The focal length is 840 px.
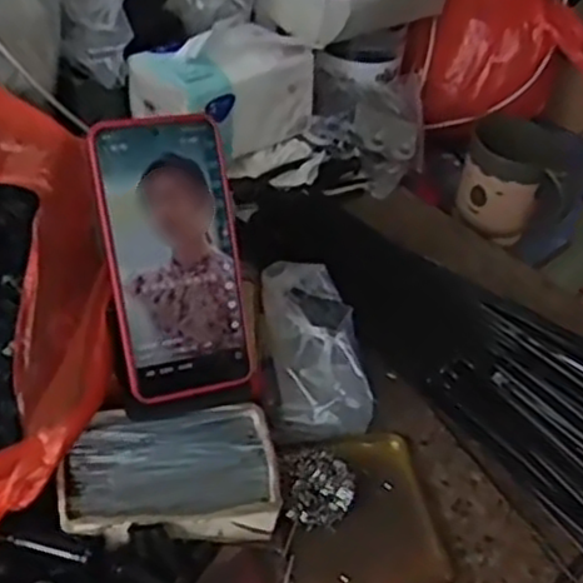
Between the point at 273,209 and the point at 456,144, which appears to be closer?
the point at 273,209

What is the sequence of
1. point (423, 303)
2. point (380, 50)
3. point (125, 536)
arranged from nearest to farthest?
point (125, 536) < point (423, 303) < point (380, 50)

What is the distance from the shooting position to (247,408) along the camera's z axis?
55.3cm

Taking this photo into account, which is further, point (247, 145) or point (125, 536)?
point (247, 145)

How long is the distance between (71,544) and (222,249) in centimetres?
19.3

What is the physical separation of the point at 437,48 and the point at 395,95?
10.2 cm

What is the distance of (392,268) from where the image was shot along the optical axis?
26.11 inches

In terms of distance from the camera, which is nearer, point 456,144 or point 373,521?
point 373,521

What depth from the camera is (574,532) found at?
1.788 feet

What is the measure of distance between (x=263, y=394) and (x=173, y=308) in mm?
95

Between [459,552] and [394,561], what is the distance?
45 millimetres

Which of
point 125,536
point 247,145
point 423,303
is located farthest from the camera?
point 247,145

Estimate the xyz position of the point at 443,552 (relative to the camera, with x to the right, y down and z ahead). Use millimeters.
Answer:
(97, 166, 524)

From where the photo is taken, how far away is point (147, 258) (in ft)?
1.650

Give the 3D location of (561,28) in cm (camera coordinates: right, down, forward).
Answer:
(28.5, -27.7, 90.4)

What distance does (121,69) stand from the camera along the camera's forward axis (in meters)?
0.743

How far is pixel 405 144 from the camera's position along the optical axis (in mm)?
847

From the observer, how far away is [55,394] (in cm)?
46.9

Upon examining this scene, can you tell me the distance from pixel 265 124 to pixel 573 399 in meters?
0.374

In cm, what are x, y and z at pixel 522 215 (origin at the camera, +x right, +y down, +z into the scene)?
(23.3, -7.6, 85.2)

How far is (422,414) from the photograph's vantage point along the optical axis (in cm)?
60.3

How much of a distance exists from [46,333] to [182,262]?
3.50 inches

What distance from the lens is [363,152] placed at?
83.6 centimetres
